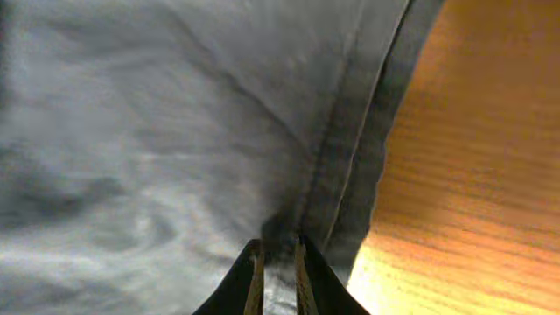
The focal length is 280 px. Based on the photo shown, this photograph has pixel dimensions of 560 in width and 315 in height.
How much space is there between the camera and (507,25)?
85 millimetres

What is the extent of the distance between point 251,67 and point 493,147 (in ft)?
0.280

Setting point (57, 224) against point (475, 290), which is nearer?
point (475, 290)

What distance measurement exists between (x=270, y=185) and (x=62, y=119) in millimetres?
92

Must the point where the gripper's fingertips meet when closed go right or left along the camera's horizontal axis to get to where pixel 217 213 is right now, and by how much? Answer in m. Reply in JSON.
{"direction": "left", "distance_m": 0.024}

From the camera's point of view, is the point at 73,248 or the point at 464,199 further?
the point at 73,248

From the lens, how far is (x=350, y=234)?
0.347ft

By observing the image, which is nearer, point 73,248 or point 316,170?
point 316,170

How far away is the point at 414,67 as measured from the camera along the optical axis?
0.304 feet

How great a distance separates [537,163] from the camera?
9.0 cm

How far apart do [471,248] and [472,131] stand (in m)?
0.041

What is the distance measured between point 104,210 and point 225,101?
7.2 centimetres

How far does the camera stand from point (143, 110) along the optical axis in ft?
0.369

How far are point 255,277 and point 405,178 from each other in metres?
0.062

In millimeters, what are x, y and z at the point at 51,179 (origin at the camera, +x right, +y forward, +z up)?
(-99, 123, -10)

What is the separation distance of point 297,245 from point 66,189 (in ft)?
0.346

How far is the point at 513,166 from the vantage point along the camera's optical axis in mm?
91

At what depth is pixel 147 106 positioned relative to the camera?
0.368ft

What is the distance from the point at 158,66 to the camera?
10.8 centimetres

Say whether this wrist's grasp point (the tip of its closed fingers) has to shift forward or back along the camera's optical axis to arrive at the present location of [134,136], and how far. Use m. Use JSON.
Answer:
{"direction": "forward", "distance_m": 0.020}

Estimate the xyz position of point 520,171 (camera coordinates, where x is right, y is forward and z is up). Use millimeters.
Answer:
(79, 91, -5)

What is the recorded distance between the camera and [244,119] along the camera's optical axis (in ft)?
0.348

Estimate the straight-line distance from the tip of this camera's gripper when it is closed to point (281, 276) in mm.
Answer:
22

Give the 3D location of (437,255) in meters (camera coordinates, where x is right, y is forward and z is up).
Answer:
(0.058, 0.101, -0.035)

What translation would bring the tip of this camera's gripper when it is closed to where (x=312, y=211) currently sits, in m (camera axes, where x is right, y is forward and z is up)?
(0.013, 0.012, 0.014)
